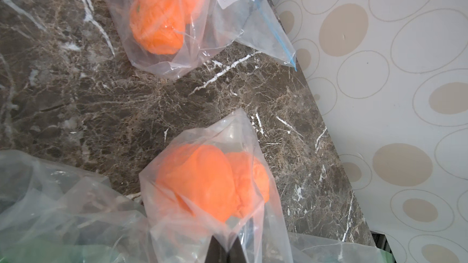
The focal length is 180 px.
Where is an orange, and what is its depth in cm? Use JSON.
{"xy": [156, 18], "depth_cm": 18.5}
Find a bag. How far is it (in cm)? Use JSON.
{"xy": [178, 20], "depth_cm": 19.2}
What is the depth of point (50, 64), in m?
0.178
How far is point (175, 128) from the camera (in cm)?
23.5
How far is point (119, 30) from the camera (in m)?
0.223
